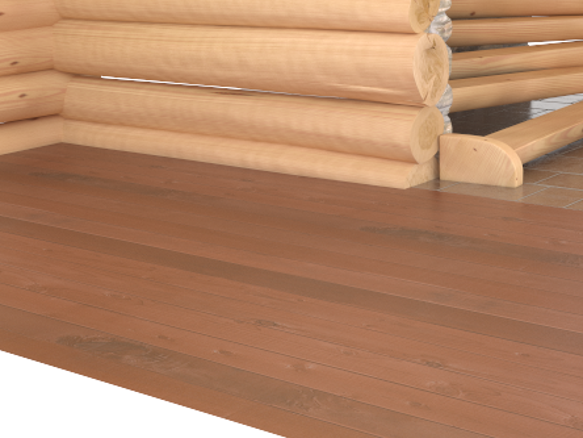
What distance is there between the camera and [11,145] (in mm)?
8409

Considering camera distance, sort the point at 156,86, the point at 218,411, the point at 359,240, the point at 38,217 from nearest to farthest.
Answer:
the point at 218,411, the point at 359,240, the point at 38,217, the point at 156,86

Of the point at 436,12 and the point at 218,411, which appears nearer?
the point at 218,411

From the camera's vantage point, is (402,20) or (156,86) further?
(156,86)

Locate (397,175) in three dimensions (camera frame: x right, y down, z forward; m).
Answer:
(0.62, -0.25, 6.85)

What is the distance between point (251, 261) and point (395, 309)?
101 centimetres

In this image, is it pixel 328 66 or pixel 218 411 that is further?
pixel 328 66

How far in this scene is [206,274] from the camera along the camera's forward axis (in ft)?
17.4

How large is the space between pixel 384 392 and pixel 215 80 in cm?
418

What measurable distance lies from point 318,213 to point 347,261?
940 mm

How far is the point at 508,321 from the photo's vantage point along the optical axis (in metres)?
4.50

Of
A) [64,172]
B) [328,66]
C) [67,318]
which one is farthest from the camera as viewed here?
[64,172]

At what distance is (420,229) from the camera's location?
591cm

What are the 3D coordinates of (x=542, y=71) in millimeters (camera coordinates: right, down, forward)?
(1831, -1073, 8425)

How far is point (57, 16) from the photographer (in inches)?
338

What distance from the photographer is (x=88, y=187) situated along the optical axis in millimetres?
7196

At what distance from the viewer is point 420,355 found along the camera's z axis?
4191 mm

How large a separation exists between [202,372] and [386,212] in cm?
237

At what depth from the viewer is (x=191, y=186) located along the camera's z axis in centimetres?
712

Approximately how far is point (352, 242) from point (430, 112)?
4.79ft

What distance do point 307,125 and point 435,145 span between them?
0.82 meters

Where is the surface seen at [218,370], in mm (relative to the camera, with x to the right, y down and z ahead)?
(-258, 538, 4156)

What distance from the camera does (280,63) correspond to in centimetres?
723
